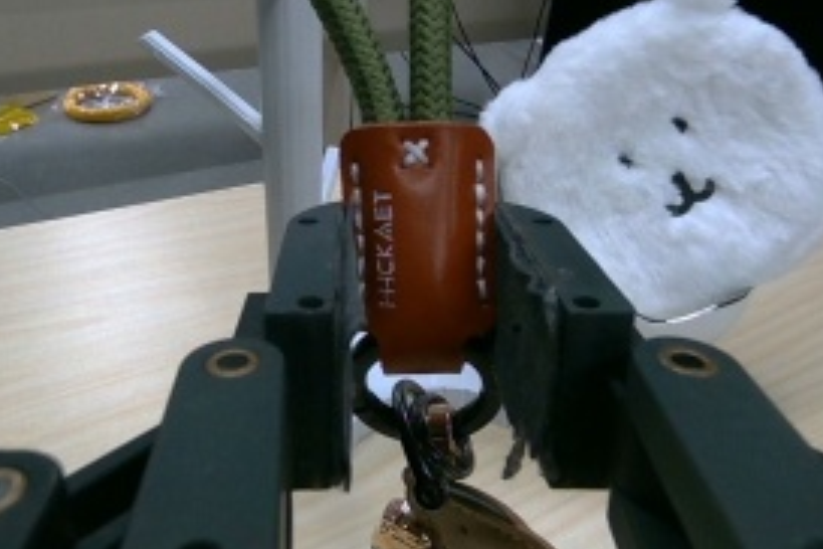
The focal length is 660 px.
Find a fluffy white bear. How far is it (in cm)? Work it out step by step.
Position in the image: (667, 134)
Edge pixels: (580, 33), (772, 277)
Span in the image = sqrt((772 - 580)^2 + (277 - 33)^2) = 310 px
True span: about 12.6 cm
Distance = focal length * true span / span in the image = 660 * 12.6 / 310 = 26.8 cm
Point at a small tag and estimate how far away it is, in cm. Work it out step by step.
Position in the image: (417, 167)
Edge pixels: (419, 125), (419, 372)
Span in the image = 372 - 125 = 247 px
True span: about 3.7 cm
Distance = focal length * true span / span in the image = 660 * 3.7 / 247 = 9.9 cm
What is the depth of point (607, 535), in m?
0.247
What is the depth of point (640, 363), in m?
0.071
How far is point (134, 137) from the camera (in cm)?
193.9
